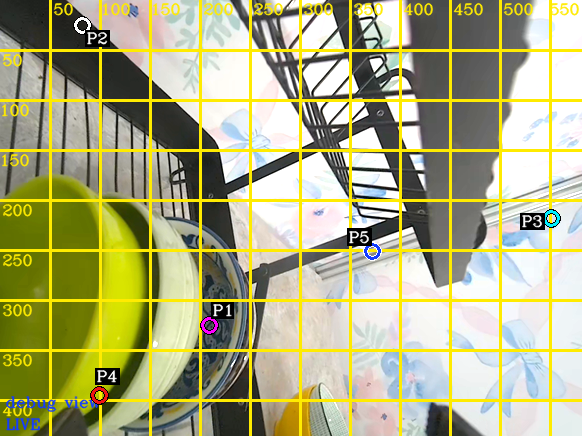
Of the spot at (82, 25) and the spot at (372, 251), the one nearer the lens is the spot at (82, 25).
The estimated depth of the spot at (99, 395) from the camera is 5.0 in.
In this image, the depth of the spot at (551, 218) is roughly 31.6 in.
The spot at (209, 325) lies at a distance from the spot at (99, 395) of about 3.2 in.
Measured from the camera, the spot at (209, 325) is 8.0 in away.
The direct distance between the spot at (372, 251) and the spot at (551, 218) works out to 14.5 in.
